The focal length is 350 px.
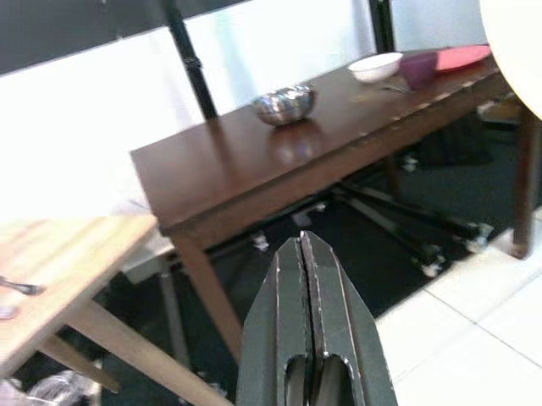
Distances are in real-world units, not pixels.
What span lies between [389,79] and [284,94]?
299 millimetres

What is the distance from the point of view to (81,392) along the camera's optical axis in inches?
44.56

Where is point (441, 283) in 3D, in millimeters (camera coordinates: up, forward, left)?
(-259, 1077, -527)

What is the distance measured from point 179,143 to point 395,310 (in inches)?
31.53

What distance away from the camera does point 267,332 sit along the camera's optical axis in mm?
74

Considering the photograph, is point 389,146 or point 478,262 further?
point 478,262

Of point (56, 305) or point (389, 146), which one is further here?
point (389, 146)

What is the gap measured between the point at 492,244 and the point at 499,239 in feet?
0.084

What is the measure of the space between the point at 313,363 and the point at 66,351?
3.641 ft

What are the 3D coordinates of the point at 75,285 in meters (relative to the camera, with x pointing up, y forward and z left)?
(-0.108, 0.438, 0.252)

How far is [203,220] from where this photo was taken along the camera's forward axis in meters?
0.542

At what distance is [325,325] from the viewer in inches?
2.82

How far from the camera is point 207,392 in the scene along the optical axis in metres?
0.669

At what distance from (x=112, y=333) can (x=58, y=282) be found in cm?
15.7

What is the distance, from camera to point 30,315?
0.410m

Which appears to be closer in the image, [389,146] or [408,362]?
[389,146]

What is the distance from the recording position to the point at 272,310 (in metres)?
0.078

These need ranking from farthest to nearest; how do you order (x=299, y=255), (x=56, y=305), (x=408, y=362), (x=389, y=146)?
(x=408, y=362), (x=389, y=146), (x=56, y=305), (x=299, y=255)

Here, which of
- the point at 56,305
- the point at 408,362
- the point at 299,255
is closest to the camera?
the point at 299,255

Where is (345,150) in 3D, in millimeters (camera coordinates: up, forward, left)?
(89, 604, -125)

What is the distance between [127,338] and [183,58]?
912 millimetres

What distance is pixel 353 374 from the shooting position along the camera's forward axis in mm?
65

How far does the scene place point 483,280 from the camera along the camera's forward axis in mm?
1041
